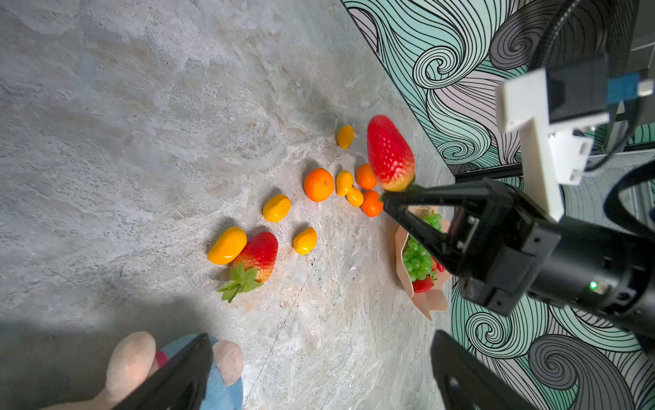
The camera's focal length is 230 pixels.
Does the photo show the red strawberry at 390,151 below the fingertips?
no
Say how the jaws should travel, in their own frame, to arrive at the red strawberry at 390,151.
right: 2.1 inches; up: 1.8 inches; forward: 4.5 inches
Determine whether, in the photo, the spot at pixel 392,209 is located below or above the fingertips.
above
